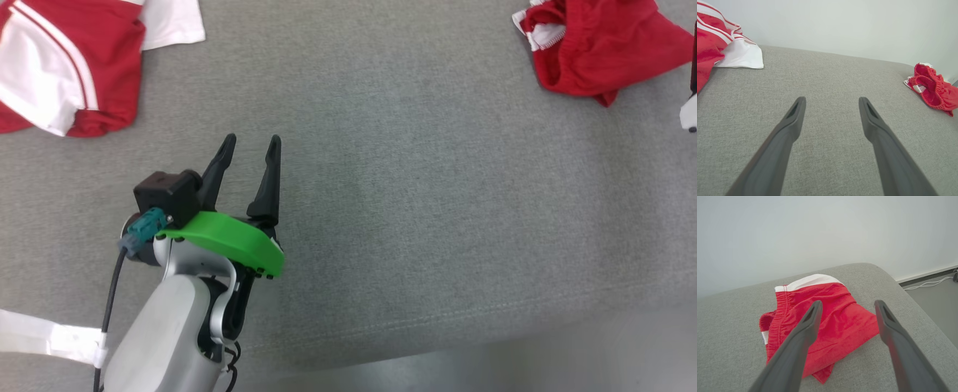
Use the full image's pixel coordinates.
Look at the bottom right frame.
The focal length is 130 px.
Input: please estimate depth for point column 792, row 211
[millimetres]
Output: 404 mm
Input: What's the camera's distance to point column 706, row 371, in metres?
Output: 0.187 m
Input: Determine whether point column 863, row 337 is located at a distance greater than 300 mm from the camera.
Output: No
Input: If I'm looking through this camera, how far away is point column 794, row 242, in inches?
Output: 18.3 in
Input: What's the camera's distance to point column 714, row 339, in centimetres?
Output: 22.0 cm
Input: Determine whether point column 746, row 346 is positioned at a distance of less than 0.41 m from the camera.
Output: Yes
